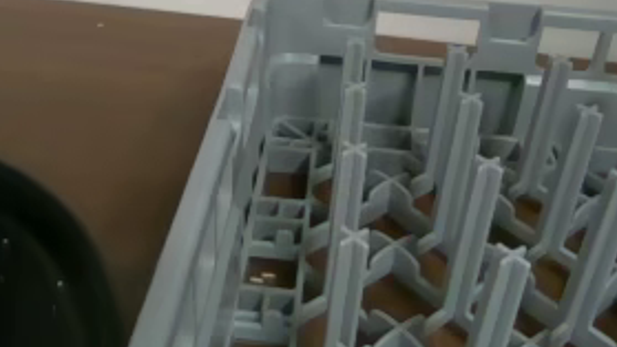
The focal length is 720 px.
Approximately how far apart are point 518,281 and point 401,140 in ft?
0.722

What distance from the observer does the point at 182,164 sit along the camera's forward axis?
441 mm

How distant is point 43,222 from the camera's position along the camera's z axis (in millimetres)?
359

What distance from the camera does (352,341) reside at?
0.265m

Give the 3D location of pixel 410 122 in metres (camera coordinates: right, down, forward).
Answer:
(0.064, -0.033, 0.463)

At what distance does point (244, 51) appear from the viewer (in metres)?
0.339

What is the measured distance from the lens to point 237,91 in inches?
12.13

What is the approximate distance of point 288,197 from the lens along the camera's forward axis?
40.7cm

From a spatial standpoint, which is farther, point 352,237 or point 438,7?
point 438,7

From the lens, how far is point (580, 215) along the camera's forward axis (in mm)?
394

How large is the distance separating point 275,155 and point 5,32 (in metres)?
0.290

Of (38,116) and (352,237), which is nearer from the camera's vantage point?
(352,237)

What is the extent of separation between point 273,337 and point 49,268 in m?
0.116

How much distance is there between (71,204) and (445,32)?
36.4cm

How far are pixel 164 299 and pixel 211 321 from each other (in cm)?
5.9

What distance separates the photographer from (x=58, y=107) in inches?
19.03

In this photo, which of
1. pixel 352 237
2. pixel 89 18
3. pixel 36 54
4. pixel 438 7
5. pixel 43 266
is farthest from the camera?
pixel 89 18

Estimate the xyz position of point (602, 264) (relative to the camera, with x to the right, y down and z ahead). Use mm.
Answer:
(123, 37, 316)

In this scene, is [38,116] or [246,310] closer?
[246,310]

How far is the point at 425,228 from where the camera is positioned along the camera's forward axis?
0.384 metres

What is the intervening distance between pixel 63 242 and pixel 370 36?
0.214 metres

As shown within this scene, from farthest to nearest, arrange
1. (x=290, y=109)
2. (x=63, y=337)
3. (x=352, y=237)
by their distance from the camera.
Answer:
(x=290, y=109) > (x=63, y=337) > (x=352, y=237)

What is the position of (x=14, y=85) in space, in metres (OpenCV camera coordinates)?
(-0.213, -0.064, 0.504)
